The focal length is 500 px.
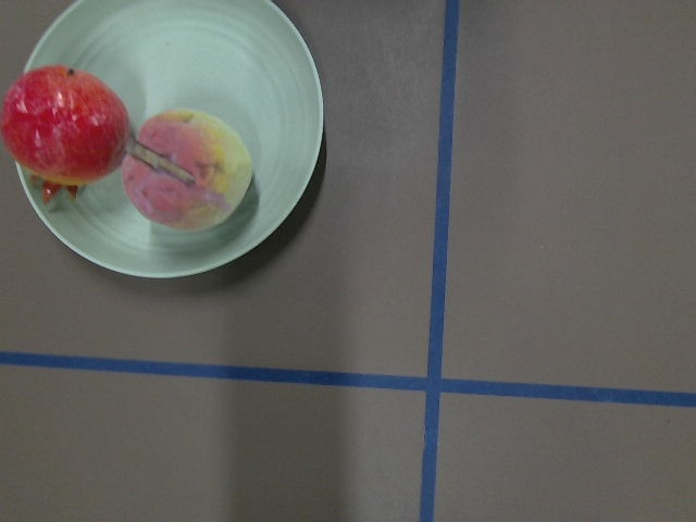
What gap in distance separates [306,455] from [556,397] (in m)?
0.187

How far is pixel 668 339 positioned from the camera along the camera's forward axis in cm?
35.6

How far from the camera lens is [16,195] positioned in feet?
1.302

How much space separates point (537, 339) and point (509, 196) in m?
0.106

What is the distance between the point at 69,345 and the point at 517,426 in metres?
0.343

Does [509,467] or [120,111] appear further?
[509,467]

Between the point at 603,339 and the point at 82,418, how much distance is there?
39.3cm

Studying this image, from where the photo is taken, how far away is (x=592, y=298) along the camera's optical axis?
361mm

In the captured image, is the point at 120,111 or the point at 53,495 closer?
the point at 120,111

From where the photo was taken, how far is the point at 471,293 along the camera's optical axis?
1.205 feet

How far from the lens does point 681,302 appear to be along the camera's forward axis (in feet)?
1.170

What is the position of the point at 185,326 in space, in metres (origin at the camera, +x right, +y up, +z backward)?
(-0.124, -0.051, -0.381)

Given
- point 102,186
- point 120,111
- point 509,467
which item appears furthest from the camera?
point 102,186

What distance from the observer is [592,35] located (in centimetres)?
37.0

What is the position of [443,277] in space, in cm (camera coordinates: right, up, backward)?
(7.0, -1.4, -36.9)

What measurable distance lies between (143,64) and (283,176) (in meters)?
0.144

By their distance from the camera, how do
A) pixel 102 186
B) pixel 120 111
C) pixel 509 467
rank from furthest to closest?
pixel 102 186 → pixel 509 467 → pixel 120 111

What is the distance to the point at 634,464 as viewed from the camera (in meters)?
0.355

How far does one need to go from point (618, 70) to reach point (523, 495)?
0.317m

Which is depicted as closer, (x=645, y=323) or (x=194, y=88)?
(x=645, y=323)

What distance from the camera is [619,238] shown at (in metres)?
0.361

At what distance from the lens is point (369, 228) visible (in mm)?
374

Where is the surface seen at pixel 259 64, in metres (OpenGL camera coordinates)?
(-0.067, 0.147, -0.380)
